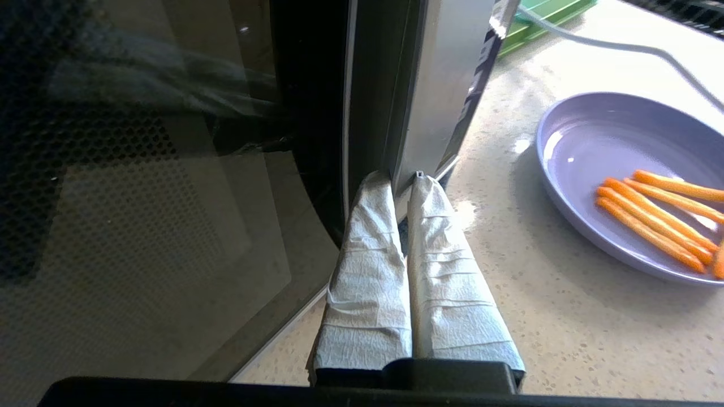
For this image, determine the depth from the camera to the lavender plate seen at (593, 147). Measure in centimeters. Approx. 34.1 cm
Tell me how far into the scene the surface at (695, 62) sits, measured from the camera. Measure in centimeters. Approx. 44.9 cm
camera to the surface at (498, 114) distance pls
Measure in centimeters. Approx. 36.0 cm
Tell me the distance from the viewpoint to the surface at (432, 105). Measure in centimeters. Approx. 12.4 cm
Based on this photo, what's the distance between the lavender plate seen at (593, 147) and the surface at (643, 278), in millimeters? Approx. 131 mm
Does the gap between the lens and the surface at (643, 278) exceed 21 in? Nope
